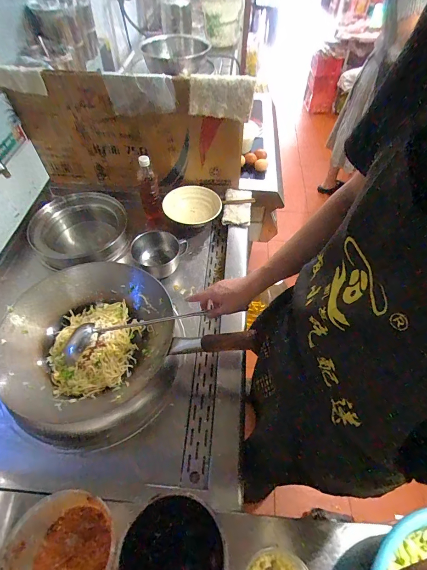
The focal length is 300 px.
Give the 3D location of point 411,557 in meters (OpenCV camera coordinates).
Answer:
(0.318, 0.437, 0.489)

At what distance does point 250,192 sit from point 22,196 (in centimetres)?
79.4

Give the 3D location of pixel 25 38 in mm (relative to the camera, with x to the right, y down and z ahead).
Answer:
(-698, -914, 1131)

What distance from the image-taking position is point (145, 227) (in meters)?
1.114

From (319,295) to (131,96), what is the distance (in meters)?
0.781

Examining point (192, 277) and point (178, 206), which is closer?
point (192, 277)

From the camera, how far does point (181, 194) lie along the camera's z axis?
112.6 centimetres

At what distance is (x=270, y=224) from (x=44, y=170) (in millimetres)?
923

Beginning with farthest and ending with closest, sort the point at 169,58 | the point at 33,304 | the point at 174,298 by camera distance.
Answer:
the point at 169,58 → the point at 174,298 → the point at 33,304

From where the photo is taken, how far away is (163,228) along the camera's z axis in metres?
1.149

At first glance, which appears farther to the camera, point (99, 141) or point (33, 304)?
point (99, 141)

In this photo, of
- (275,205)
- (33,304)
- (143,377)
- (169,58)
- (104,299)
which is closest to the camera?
(143,377)

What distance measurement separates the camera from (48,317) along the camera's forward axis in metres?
0.797

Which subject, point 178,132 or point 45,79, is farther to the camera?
point 178,132

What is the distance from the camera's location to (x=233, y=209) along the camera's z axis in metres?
1.111

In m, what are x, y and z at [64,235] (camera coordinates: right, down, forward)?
(-0.543, -0.181, 1.110)

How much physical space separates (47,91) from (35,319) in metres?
0.682

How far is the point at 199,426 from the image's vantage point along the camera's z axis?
0.736 meters

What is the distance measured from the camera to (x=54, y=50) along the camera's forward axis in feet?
3.310

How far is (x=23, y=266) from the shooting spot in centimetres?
99.9

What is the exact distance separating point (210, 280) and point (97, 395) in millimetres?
476

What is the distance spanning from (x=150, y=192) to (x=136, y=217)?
0.144 metres

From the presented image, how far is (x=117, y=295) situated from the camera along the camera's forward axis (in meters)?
0.860
